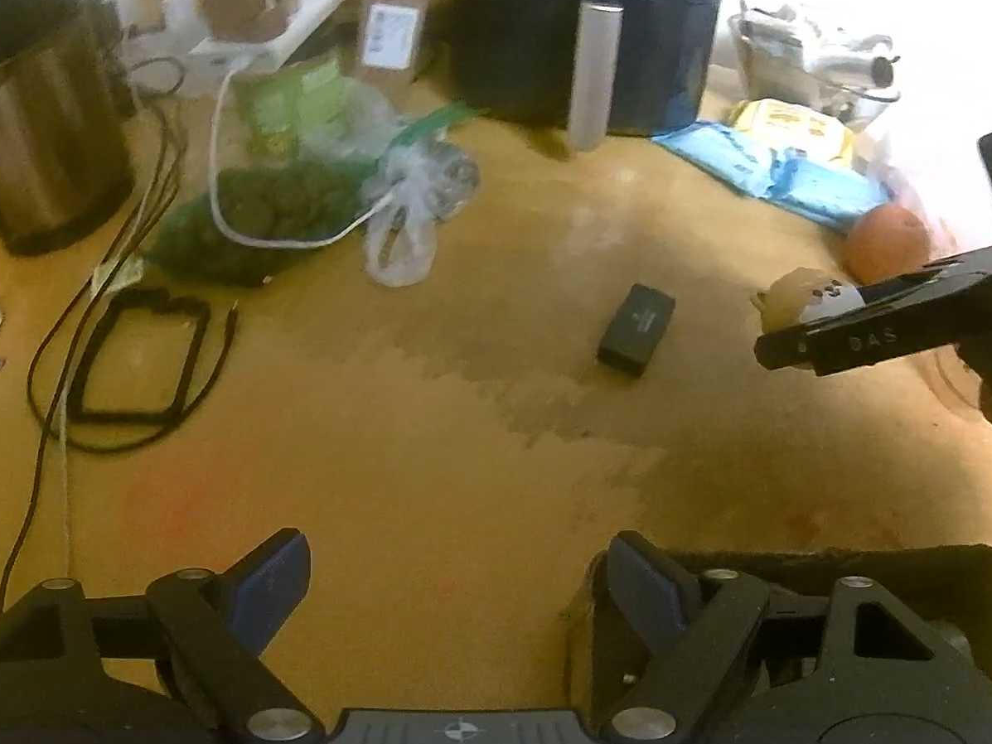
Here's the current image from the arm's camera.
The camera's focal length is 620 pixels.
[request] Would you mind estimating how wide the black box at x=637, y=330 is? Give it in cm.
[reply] 3.4
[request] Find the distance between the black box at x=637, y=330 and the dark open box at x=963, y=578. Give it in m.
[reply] 0.255
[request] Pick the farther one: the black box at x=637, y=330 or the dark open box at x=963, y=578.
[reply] black box
